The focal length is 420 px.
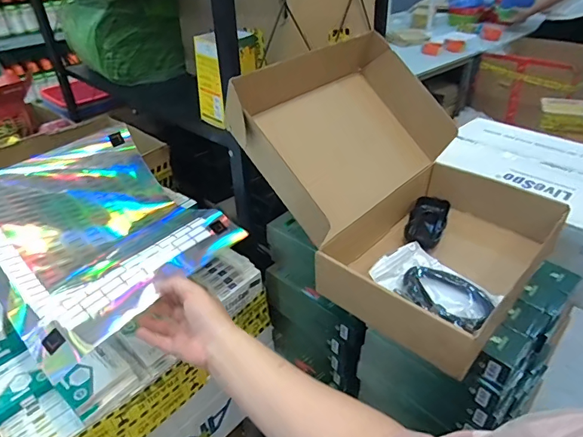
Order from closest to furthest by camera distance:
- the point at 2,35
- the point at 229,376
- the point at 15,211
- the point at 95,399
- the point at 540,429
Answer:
the point at 540,429
the point at 229,376
the point at 95,399
the point at 15,211
the point at 2,35

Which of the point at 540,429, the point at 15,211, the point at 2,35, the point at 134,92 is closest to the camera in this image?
the point at 540,429

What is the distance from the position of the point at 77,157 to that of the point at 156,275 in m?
0.295

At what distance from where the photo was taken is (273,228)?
70.0 centimetres

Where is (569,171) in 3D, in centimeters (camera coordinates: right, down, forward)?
(58.5, -10.0, 91.4)

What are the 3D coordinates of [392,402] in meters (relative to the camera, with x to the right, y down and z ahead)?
(0.158, 0.290, 0.681)

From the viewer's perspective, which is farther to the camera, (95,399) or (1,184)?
(1,184)

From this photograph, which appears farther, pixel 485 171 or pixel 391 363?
pixel 485 171

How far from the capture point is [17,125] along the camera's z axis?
43.28 inches

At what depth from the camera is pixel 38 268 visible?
528 millimetres

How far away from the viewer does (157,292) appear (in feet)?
1.730

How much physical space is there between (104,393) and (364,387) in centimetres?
39.7

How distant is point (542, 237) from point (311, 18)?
0.471m

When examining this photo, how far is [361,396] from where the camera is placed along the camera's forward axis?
0.715 m

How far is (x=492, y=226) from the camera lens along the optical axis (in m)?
0.683

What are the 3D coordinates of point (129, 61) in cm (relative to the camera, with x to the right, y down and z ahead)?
(-34.4, -33.3, 88.6)

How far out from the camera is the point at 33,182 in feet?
2.114

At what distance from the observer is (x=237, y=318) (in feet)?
2.177

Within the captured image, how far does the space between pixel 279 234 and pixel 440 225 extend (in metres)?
0.252

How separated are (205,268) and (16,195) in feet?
0.989

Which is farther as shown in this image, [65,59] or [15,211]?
[65,59]

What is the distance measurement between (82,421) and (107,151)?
41.4 centimetres

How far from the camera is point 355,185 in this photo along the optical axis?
703 mm
